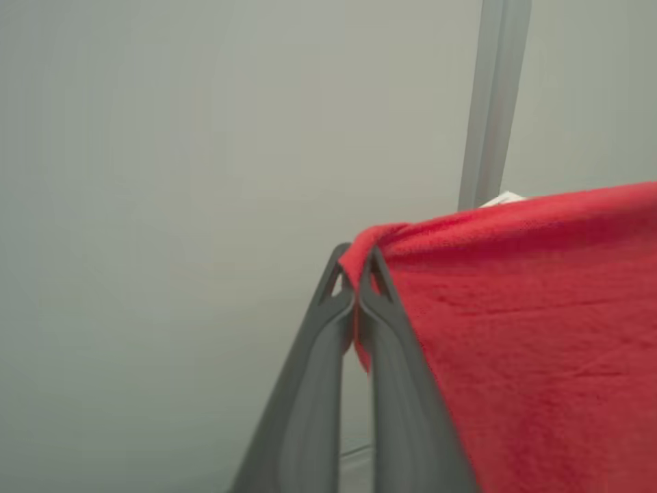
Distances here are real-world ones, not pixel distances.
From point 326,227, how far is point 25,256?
32.6cm

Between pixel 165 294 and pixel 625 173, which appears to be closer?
pixel 165 294

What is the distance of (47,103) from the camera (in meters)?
0.298

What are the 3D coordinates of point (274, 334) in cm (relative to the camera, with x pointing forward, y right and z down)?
(48.6, -7.6, 12.5)

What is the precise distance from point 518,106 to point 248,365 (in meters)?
0.522

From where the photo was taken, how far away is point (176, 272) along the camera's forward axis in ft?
1.331

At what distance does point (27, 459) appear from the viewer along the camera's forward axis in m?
0.483

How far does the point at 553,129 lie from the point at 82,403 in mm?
756

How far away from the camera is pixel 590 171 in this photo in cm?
50.4

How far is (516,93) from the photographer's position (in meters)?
0.411

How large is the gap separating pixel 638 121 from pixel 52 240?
31.85 inches

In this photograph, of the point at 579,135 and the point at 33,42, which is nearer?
the point at 33,42

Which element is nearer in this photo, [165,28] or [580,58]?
[165,28]

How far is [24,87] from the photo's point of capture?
0.288 metres

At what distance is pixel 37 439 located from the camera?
0.470m

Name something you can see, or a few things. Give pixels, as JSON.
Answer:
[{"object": "garment", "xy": [577, 322]}]

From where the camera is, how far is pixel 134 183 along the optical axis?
1.143 feet

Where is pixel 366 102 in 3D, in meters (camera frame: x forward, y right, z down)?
(0.366, 0.042, -0.161)
